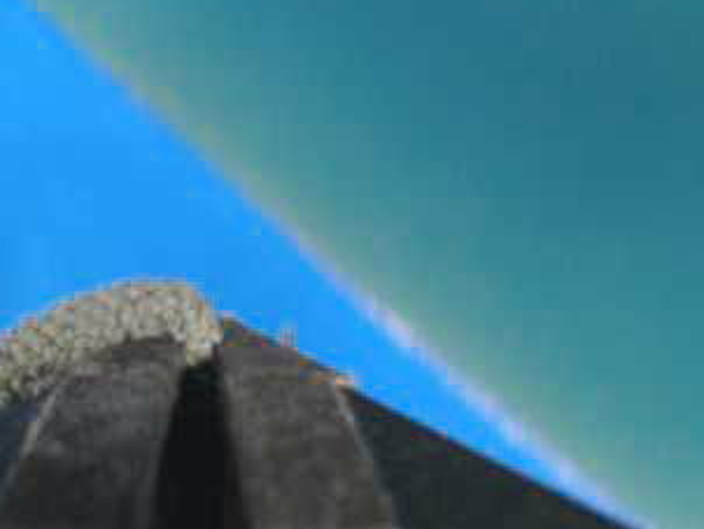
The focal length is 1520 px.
The range from the camera to point (x=259, y=92) is 49 cm.
Measured from the camera, point (x=451, y=392) is 45 cm away.
From the viewpoint of this photo, point (x=17, y=238) is 46 cm away.
Point (x=19, y=224) appears at a camera distance of 46 cm.
Point (x=255, y=143) lies at roughly 49 cm from the camera.
